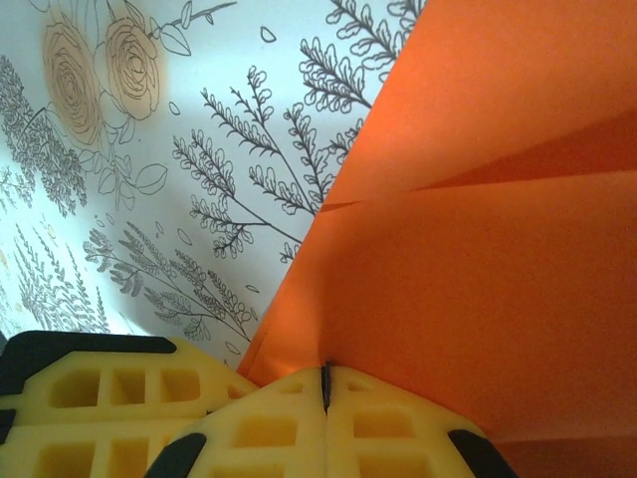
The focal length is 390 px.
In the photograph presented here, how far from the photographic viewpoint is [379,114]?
0.064 meters

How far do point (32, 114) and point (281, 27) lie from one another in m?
0.143

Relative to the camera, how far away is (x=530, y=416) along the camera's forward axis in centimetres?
6.2

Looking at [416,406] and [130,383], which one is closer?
[416,406]

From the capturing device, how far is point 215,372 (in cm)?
10.9

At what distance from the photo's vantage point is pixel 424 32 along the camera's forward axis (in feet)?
0.186

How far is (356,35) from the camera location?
64mm

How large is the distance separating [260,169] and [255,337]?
4.8cm

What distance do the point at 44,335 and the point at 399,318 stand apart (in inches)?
3.57

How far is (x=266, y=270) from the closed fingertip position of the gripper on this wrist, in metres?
0.032

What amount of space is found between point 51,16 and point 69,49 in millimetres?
12

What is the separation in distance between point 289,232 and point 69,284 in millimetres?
168

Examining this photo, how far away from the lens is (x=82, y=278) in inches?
7.28

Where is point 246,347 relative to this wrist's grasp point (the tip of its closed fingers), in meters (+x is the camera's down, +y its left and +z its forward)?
(-0.004, 0.023, 0.021)

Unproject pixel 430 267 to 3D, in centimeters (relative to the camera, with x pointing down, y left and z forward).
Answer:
(0.5, -1.9, 6.6)

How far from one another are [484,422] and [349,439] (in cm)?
2.5

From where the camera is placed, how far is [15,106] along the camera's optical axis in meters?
0.168

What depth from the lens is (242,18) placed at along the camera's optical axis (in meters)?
0.077

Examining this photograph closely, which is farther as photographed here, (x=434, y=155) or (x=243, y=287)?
(x=243, y=287)

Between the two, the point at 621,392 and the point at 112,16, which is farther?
the point at 112,16

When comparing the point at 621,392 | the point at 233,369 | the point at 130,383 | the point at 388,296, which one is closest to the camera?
the point at 621,392

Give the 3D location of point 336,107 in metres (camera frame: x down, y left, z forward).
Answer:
(-0.024, -0.003, 0.071)

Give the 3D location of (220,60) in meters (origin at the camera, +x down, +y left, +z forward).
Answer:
(-0.039, 0.022, 0.085)

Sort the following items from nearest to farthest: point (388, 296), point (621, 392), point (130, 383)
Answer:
point (621, 392) → point (388, 296) → point (130, 383)

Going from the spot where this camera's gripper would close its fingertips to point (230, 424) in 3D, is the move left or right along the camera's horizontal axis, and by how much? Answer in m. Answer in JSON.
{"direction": "left", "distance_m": 0.017}

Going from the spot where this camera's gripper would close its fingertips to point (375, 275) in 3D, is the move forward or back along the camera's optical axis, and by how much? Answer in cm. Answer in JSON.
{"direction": "back", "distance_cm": 1.9}

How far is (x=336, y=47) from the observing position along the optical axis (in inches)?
2.64
